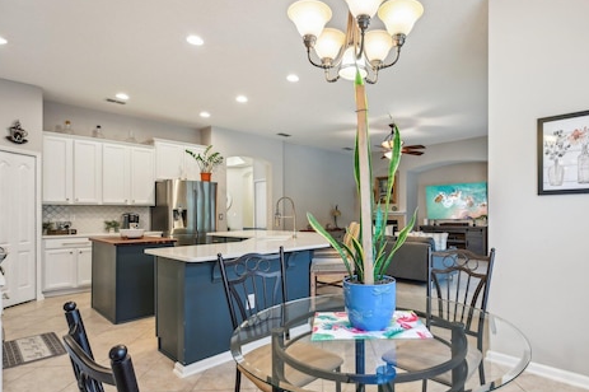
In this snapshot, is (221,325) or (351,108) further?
(351,108)

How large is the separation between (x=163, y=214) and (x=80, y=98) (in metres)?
1.94

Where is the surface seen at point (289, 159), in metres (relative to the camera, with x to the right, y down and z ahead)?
(-0.06, -0.82, 8.35)

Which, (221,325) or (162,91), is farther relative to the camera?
(162,91)

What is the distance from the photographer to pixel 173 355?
2780 millimetres

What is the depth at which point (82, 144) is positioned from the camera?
5.54m

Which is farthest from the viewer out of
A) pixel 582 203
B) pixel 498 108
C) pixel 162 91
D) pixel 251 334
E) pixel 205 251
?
pixel 162 91

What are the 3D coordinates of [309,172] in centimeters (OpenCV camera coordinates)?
(43, -56, 878)

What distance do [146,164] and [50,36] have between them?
8.79ft

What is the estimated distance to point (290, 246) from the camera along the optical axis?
10.3ft

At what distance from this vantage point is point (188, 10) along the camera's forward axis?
10.1 feet

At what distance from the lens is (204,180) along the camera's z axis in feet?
20.5

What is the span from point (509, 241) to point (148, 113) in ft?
18.6

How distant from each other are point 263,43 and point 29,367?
130 inches

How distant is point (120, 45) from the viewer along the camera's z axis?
12.3 ft

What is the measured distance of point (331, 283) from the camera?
341 centimetres

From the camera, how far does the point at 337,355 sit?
120 cm

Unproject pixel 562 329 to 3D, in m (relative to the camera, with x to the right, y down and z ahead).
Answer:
(1.76, 0.87, 2.07)

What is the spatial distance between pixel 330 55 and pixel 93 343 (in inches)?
123

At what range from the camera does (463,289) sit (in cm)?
470

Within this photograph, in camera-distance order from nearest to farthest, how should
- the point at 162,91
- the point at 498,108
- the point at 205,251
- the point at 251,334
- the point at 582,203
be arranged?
the point at 251,334
the point at 582,203
the point at 498,108
the point at 205,251
the point at 162,91

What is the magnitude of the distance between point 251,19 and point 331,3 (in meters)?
0.73

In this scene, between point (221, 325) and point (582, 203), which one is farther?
point (221, 325)
